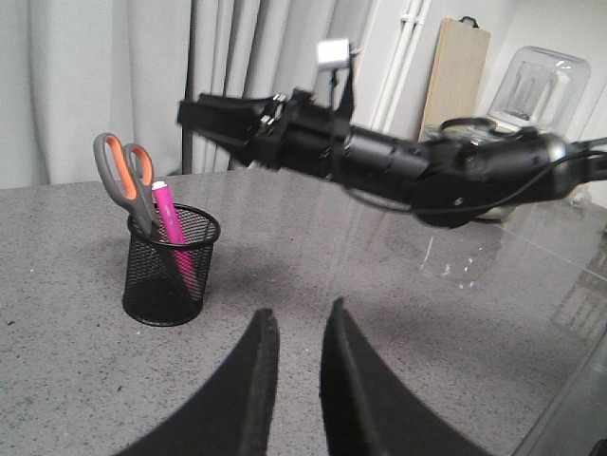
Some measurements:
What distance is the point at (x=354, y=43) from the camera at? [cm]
Depth: 98cm.
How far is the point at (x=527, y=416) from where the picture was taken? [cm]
Roughly 48cm.
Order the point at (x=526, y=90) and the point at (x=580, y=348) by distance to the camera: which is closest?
The point at (x=580, y=348) is in front.
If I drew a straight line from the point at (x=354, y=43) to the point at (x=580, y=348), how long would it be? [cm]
My estimate is 69cm.
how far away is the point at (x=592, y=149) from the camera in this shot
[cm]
That's 35cm.
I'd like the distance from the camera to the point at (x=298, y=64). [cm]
91cm from the camera.
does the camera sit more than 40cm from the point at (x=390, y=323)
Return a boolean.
true
